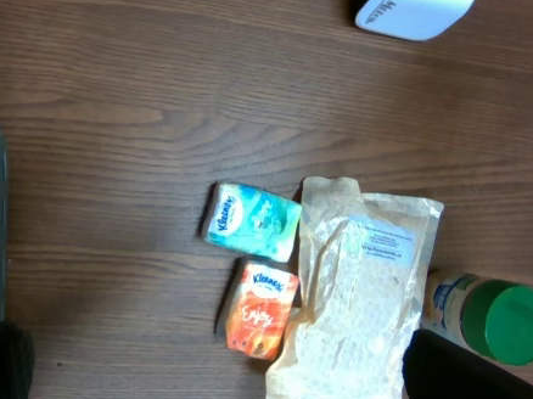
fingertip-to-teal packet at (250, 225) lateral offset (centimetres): 2.9 to the right
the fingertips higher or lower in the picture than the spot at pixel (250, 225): lower
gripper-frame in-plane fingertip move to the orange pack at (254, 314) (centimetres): 3.3 to the right, 15.5 down
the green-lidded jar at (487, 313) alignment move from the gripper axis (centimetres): 21.7 to the right, 14.1 down
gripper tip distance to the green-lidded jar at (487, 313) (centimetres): 31.1
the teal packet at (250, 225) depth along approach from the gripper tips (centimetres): 21.6
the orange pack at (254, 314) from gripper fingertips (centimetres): 24.5
